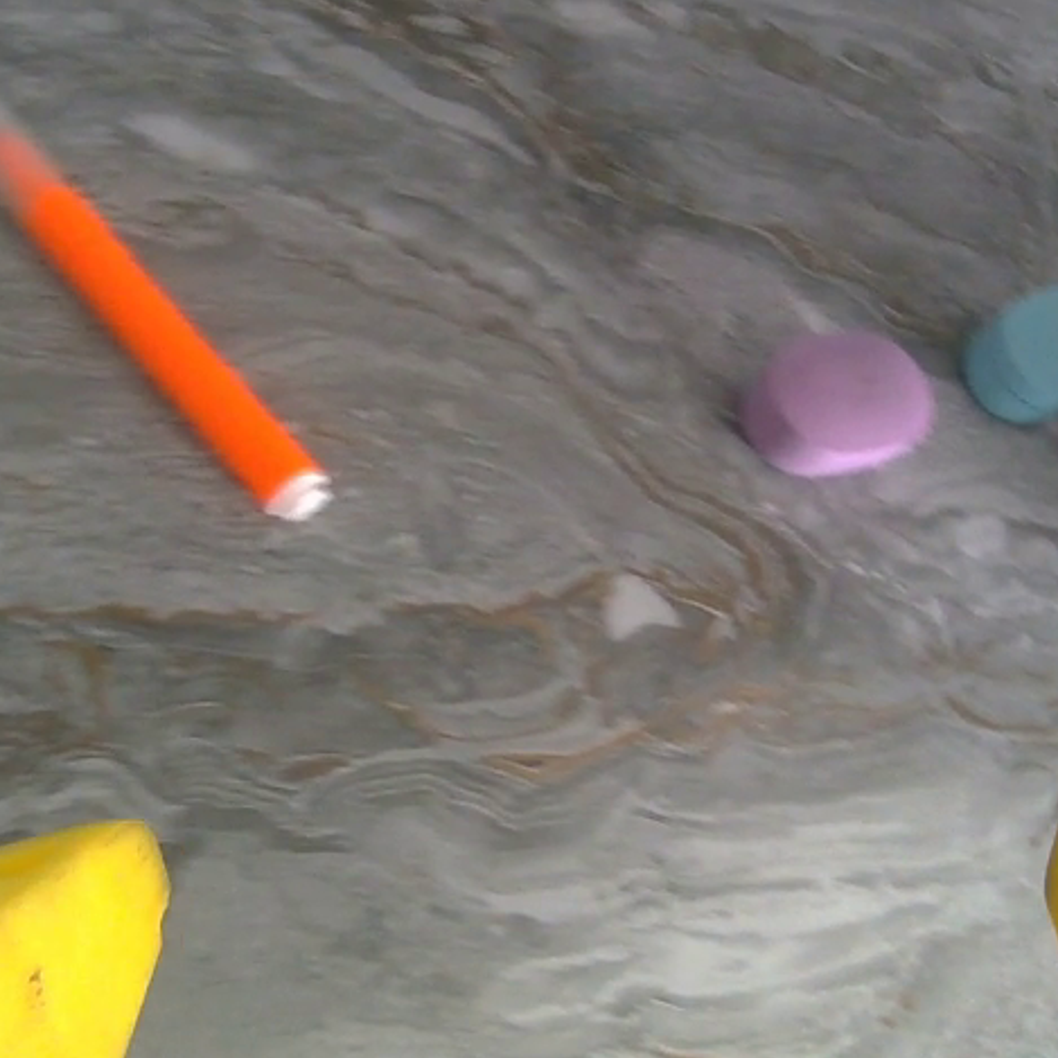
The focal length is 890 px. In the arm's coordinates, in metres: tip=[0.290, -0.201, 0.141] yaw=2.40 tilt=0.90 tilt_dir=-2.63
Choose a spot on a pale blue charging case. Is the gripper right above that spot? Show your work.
Pale blue charging case: pixel (1045, 355)
Where the gripper would land: (403, 883)
Gap right in the image ≈ 0.202 m
Gap up in the image ≈ 0.170 m
Image right, in the arm's axes = (cos(yaw), sin(yaw)) = (cos(2.40), sin(2.40)) = (-0.737, 0.675)
Image up, in the arm's axes = (-sin(yaw), cos(yaw)) = (-0.675, -0.737)
Move = gap right × image right + gap up × image up = 0.202 × (-0.737, 0.675) + 0.170 × (-0.675, -0.737) = (-0.264, 0.011) m
New position = tip + move = (0.290, -0.201) + (-0.264, 0.011) = (0.026, -0.190) m
Length of the move = √((-0.264)² + 0.011²) = 0.264 m
Lined up (within 0.02 m)? 0.264 ≥ 0.02, so no
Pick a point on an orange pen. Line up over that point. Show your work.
Orange pen: pixel (53, 213)
Where the gripper would land: (403, 883)
Gap right in the image ≈ -0.100 m
Gap up in the image ≈ 0.150 m
Image right, in the arm's axes = (cos(yaw), sin(yaw)) = (cos(2.40), sin(2.40)) = (-0.737, 0.675)
Image up, in the arm's axes = (-sin(yaw), cos(yaw)) = (-0.675, -0.737)
Move = gap right × image right + gap up × image up = -0.100 × (-0.737, 0.675) + 0.150 × (-0.675, -0.737) = (-0.028, -0.178) m
New position = tip + move = (0.290, -0.201) + (-0.028, -0.178) = (0.262, -0.379) m
Length of the move = √((-0.028)² + (-0.178)²) = 0.180 m
Lined up to begin with (within 0.02 m)? 0.180 ≥ 0.02, so no
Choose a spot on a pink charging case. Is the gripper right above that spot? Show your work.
Pink charging case: pixel (840, 404)
Where the gripper would land: (403, 883)
Gap right in the image ≈ 0.113 m
Gap up in the image ≈ 0.132 m
Image right, in the arm's axes = (cos(yaw), sin(yaw)) = (cos(2.40), sin(2.40)) = (-0.737, 0.675)
Image up, in the arm's axes = (-sin(yaw), cos(yaw)) = (-0.675, -0.737)
Move = gap right × image right + gap up × image up = 0.113 × (-0.737, 0.675) + 0.132 × (-0.675, -0.737) = (-0.172, -0.021) m
New position = tip + move = (0.290, -0.201) + (-0.172, -0.021) = (0.118, -0.222) m
Length of the move = √((-0.172)² + (-0.021)²) = 0.173 m
Lined up (within 0.02 m)? 0.173 ≥ 0.02, so no
